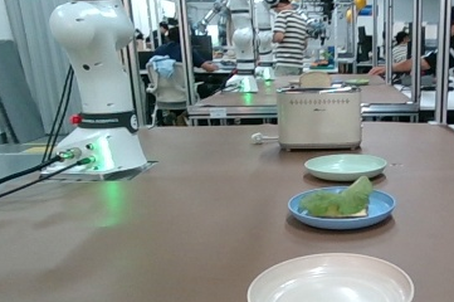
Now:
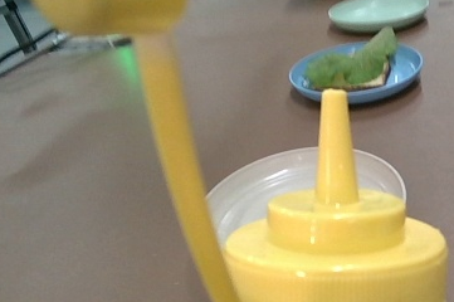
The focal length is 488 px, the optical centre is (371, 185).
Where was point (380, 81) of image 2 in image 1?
[363, 213]
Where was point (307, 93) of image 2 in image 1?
[306, 219]
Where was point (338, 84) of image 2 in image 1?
[331, 214]
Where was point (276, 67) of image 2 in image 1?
[266, 202]
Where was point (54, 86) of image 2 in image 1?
[56, 207]
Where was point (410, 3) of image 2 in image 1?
[370, 162]
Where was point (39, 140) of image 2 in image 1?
[58, 247]
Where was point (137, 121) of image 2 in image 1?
[152, 236]
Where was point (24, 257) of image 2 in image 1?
out of view
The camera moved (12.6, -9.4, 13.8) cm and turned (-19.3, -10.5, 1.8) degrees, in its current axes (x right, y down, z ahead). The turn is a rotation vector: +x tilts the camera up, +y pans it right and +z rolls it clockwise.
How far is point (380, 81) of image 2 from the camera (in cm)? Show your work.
Same point in image 1: (363, 213)
Lens distortion: small
Without the rotation = (363, 213) rotated by (19.3, 10.5, -1.8) degrees = (454, 42)
Disparity in x = 454 - 380 = 74 px
Pixels from centre = 454 - 371 = 83 px
Depth = (focal length × move right - pixels from centre × move ahead) / disparity = (488 × 12.6 - 83 × 13.8) / 74 = (6148.8 - 1145.4) / 74 = 5003.4 / 74 = 67.6 cm
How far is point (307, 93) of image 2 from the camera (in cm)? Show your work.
Same point in image 1: (306, 219)
Lens distortion: small
Without the rotation = (306, 219) rotated by (19.3, 10.5, -1.8) degrees = (394, 52)
Disparity in x = 394 - 307 = 87 px
Pixels from centre = 394 - 371 = 23 px
Depth = (focal length × move right - pixels from centre × move ahead) / disparity = (488 × 12.6 - 23 × 13.8) / 87 = (6148.8 - 317.4) / 87 = 5831.4 / 87 = 67.0 cm
